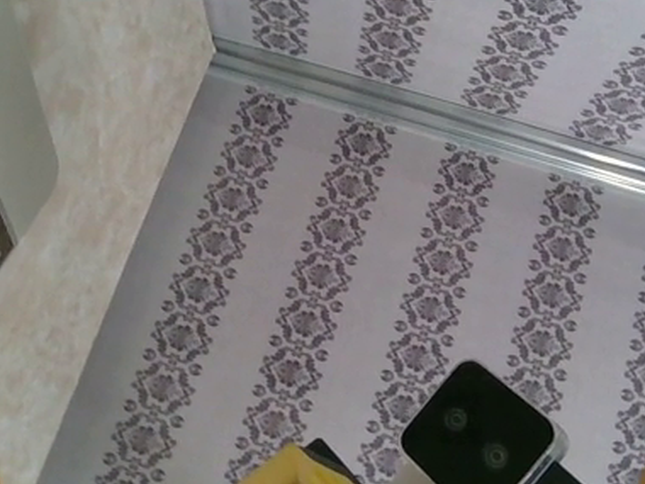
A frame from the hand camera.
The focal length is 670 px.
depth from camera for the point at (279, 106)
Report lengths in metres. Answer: Maybe 0.861 metres.
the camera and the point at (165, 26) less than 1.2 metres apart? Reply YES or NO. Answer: YES.
